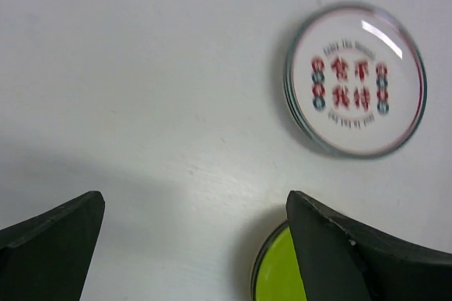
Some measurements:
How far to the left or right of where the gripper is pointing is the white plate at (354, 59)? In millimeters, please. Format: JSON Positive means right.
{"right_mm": 175}

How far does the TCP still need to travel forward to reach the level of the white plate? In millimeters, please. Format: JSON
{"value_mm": 227}

